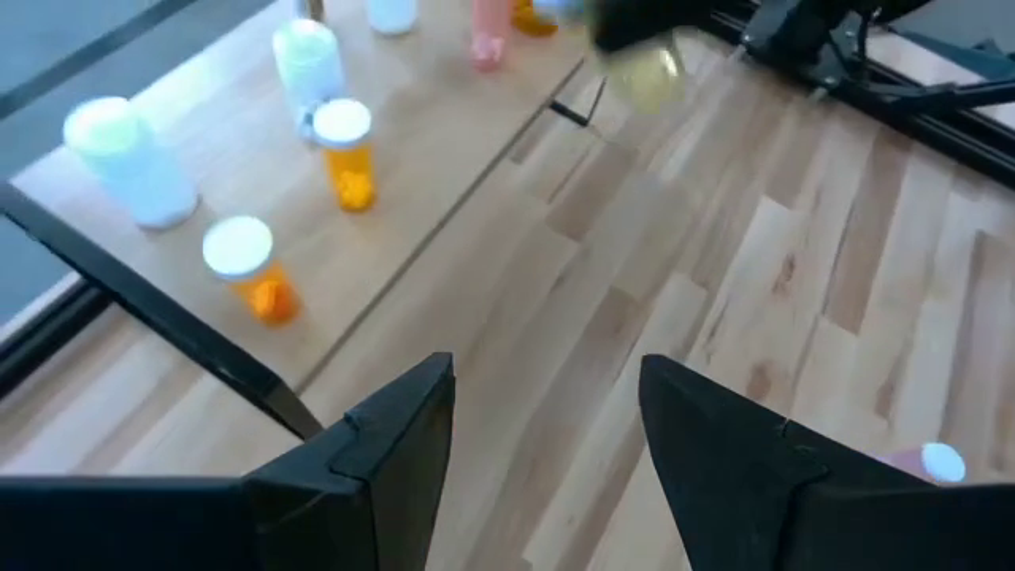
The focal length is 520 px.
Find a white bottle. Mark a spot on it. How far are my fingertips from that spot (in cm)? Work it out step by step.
Where the fingertips would meet: pixel (558, 379), depth ≈ 11.0 cm
White bottle: pixel (121, 151), depth ≈ 23.1 cm
Forward = object depth - fingertip depth = 23.1 - 11.0 = 12.1 cm
Right of the fingertips ≈ -18.7 cm
Down from the fingertips ≈ -8.2 cm
Distance = √(forward² + right² + down²) = √(12.1² + (-18.7)² + (-8.2)²) = 23.7 cm
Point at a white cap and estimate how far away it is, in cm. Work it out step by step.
Location: (238, 238)
Opposite edges: (203, 248), (271, 248)
Apparent span = 271 - 203 = 68 px
Physical span ≈ 2.7 cm
Distance from the camera = focal length × physical span / apparent span = 520 × 2.7 / 68 = 20.6 cm
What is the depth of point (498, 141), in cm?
32.8
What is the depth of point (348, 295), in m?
0.27
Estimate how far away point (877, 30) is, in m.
0.68
